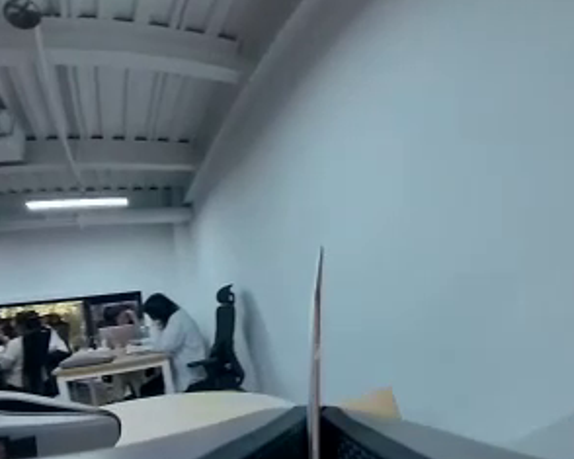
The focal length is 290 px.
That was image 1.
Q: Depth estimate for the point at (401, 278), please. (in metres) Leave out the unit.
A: 1.05
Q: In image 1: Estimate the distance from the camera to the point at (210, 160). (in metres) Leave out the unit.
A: 3.16
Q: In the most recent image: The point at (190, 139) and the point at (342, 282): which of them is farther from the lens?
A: point at (190, 139)
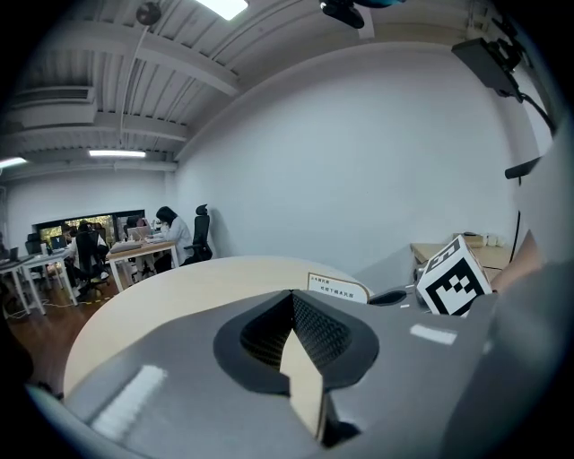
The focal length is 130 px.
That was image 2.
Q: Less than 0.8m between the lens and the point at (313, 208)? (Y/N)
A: N
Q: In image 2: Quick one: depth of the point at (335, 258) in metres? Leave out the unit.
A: 1.15
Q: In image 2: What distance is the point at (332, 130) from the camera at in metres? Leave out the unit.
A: 0.99
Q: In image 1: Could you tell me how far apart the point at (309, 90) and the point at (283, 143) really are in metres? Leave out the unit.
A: 0.37
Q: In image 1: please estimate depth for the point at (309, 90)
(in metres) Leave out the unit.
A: 1.57
